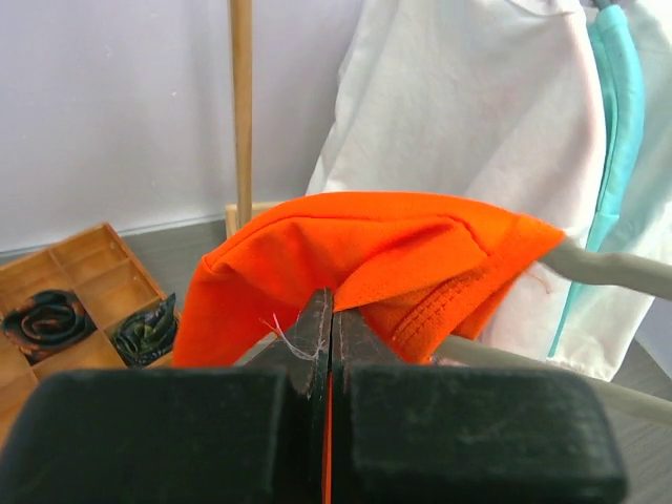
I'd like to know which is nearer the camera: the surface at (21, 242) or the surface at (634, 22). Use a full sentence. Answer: In this photo, of the surface at (21, 242) and the surface at (634, 22), the one closer to the camera is the surface at (634, 22).
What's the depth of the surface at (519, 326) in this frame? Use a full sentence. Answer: The range from the camera to the surface at (519, 326) is 319 millimetres.
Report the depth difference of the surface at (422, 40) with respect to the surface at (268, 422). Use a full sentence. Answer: The extra depth of the surface at (422, 40) over the surface at (268, 422) is 366 millimetres.
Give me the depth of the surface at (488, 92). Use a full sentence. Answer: Seen from the camera, the surface at (488, 92) lies at a depth of 343 millimetres.
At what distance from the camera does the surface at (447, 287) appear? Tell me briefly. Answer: The surface at (447, 287) sits 121 millimetres from the camera.
